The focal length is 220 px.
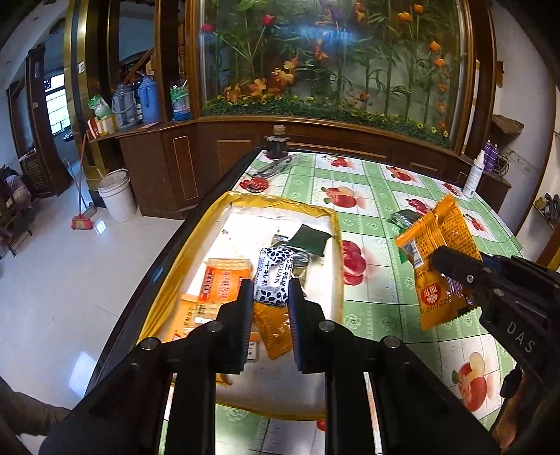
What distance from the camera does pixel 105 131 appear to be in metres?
1.201

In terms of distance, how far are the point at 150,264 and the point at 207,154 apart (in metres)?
0.824

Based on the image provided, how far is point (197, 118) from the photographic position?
120.8 cm

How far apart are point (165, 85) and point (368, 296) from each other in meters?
1.562

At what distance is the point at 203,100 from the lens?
118.2cm

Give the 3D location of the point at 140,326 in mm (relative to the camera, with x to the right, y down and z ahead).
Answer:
(-154, 116, 206)

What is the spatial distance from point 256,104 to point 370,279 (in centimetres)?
122.6

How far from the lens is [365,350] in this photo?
2.51 inches

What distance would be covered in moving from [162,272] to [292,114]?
1194 mm

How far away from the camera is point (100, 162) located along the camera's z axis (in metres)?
1.427

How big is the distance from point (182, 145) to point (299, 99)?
805mm

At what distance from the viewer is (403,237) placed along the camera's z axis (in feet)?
0.509

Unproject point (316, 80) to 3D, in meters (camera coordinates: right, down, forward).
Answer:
(0.278, -0.870, 1.022)

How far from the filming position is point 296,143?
4.016 feet

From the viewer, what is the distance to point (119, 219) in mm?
1532

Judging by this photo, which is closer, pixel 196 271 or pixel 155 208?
pixel 196 271

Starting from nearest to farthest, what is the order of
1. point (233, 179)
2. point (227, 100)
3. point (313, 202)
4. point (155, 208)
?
point (313, 202) < point (233, 179) < point (227, 100) < point (155, 208)

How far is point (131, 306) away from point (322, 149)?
1.249 m

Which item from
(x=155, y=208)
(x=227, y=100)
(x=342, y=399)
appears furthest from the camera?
(x=155, y=208)

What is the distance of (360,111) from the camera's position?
1081 mm

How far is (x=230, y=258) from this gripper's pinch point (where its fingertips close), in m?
0.152

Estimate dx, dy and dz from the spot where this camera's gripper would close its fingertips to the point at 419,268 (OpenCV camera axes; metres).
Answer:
(0.116, -0.005, 0.004)

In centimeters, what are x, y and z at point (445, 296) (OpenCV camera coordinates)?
(12.6, 4.8, 11.0)

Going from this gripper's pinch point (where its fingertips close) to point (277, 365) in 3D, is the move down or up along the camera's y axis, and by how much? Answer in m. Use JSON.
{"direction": "down", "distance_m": 0.103}

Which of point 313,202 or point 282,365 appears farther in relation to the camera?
point 313,202

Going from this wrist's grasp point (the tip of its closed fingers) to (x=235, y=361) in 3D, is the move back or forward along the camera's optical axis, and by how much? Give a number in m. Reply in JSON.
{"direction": "back", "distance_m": 0.068}
